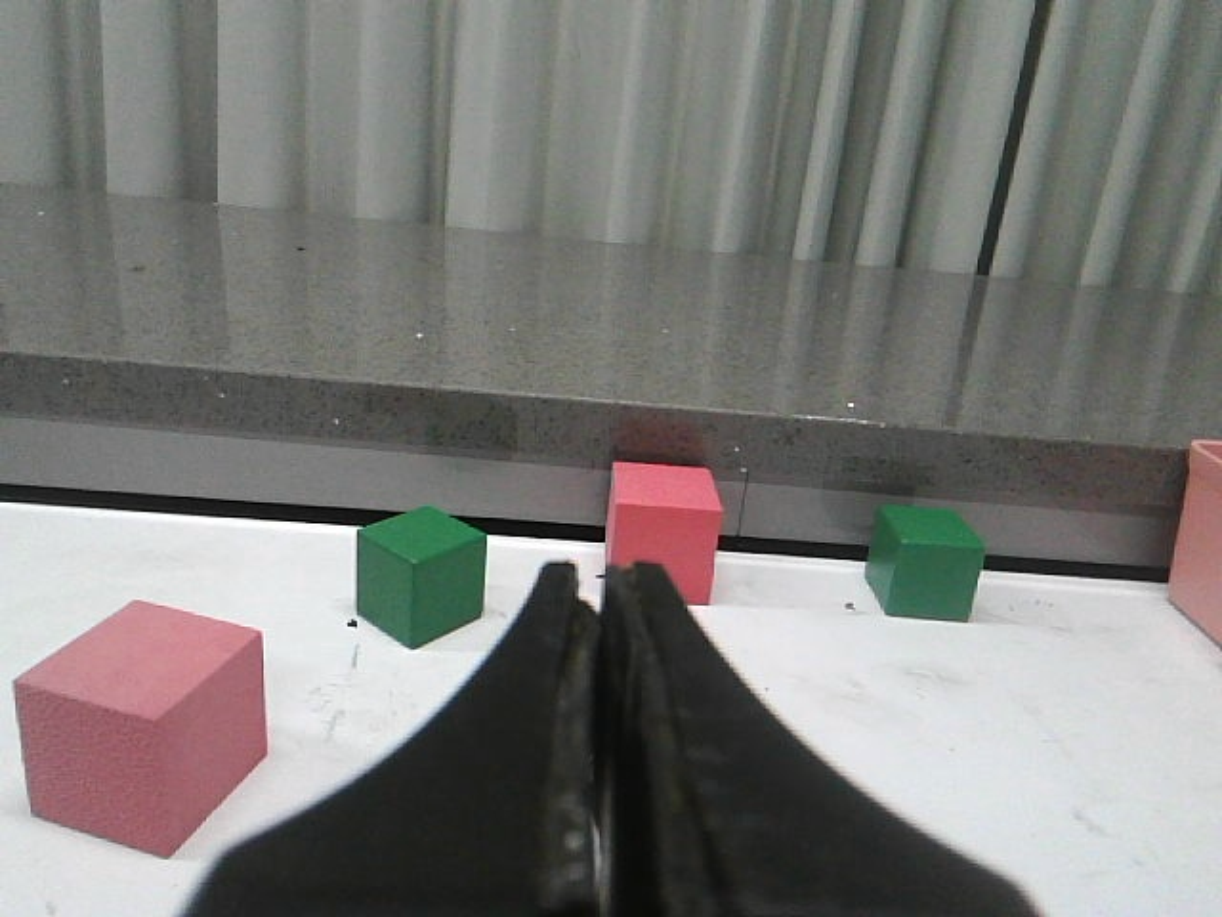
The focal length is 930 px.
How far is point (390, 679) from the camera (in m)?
0.45
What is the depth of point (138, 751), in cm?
32.4
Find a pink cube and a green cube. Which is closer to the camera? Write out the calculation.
Pink cube: pixel (663, 530), depth ≈ 51.6 cm
Green cube: pixel (421, 574), depth ≈ 45.8 cm
Compare the depths: 45.8 < 51.6
Closer to the camera: green cube
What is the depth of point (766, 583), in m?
0.57
